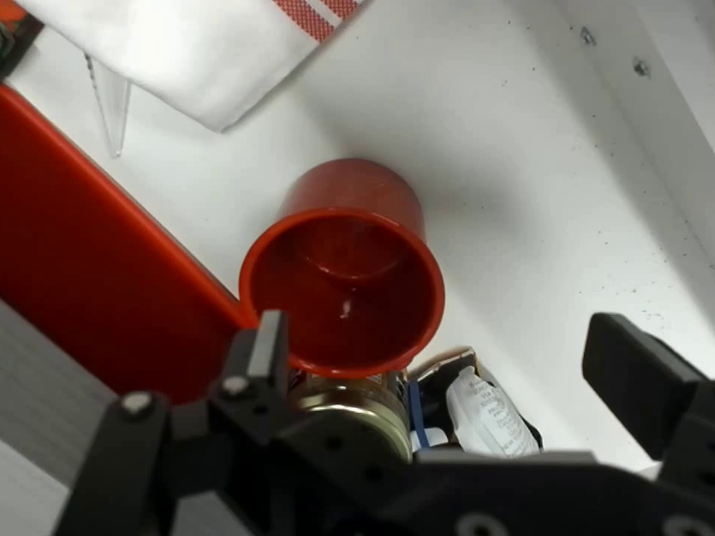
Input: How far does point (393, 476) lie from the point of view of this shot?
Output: approx. 8.6cm
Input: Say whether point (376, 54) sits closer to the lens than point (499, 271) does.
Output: yes
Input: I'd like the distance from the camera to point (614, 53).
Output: approx. 21.4cm
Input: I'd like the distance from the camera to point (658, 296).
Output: approx. 32.5cm
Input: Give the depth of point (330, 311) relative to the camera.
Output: approx. 31.2cm
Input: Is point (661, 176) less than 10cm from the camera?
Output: no
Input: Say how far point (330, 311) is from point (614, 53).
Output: approx. 18.4cm
